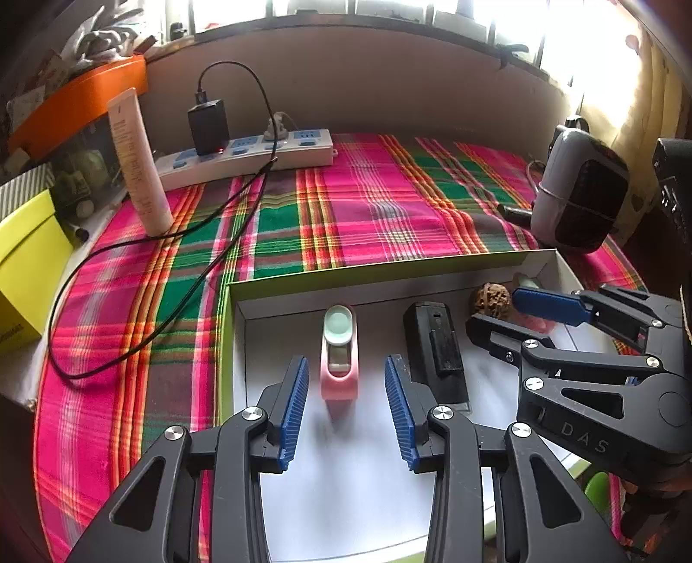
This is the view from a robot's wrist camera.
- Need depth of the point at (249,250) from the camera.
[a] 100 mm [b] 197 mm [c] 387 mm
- b
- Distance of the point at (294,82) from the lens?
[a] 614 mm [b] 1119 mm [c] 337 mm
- c
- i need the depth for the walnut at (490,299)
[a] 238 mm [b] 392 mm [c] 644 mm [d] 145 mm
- d
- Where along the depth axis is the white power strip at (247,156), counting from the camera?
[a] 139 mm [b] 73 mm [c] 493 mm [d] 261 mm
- d
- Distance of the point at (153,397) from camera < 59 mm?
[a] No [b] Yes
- a
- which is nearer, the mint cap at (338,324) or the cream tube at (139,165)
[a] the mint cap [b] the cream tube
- a
